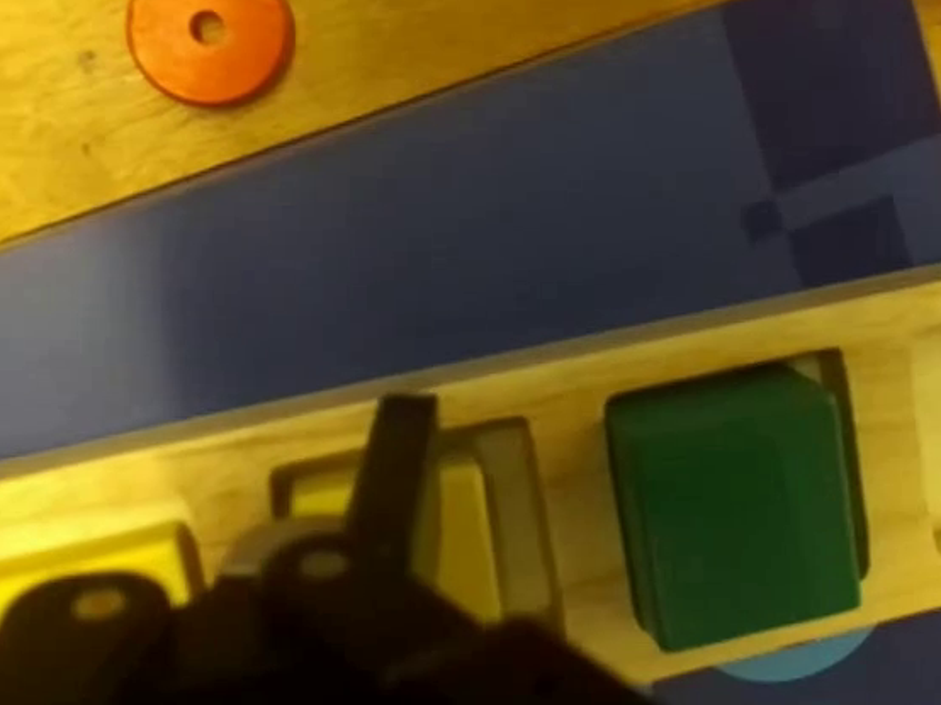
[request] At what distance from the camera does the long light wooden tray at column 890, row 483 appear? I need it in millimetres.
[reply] 203
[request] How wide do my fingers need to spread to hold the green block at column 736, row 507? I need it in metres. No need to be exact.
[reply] 0.04
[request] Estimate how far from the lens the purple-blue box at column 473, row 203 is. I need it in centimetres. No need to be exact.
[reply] 19
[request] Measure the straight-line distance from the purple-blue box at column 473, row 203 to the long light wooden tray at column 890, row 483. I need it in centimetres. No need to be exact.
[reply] 8
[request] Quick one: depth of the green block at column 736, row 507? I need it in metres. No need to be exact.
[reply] 0.18
